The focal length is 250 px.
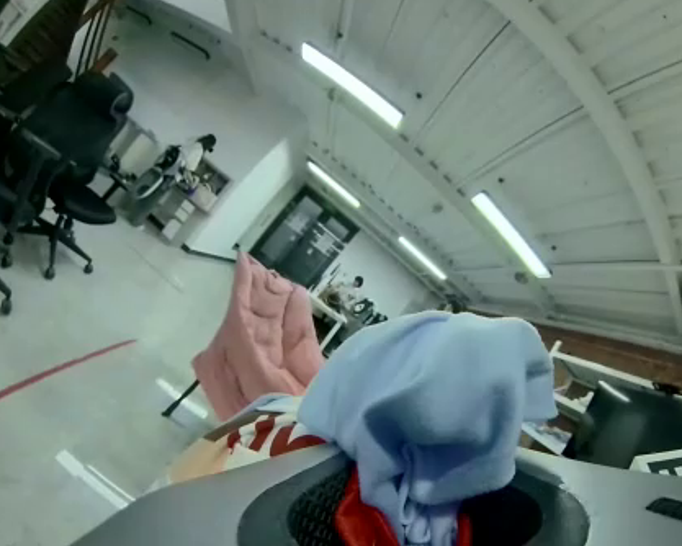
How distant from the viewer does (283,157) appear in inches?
176.79

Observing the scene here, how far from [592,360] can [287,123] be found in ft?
18.291

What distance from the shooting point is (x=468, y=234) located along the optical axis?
11.270ft

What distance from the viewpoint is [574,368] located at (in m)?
1.694

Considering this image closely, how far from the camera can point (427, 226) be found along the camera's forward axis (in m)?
4.274

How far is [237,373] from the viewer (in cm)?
89.9

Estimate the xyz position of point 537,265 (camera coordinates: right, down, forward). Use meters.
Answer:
(2.005, -0.149, 2.072)

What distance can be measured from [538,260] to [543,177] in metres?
0.842

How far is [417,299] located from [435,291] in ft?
1.403

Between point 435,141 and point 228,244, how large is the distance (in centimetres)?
414.7

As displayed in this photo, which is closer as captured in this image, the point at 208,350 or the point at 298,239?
the point at 208,350

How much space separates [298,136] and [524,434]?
5630mm

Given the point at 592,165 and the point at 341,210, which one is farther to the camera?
the point at 341,210

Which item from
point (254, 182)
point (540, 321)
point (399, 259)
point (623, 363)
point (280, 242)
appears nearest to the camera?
point (623, 363)

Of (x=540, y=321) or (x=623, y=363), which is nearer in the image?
(x=623, y=363)

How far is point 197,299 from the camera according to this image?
260.0 cm

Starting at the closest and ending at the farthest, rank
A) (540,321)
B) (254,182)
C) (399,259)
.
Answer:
(540,321) < (254,182) < (399,259)

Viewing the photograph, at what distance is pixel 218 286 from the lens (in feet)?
11.548

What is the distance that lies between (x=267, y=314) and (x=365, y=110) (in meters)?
2.677

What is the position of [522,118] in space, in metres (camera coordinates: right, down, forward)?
(1.320, -1.297, 1.497)

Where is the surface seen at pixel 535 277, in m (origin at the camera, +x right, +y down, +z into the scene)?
(2.679, -0.034, 2.787)

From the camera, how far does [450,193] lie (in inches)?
110.95

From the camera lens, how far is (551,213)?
6.214 ft
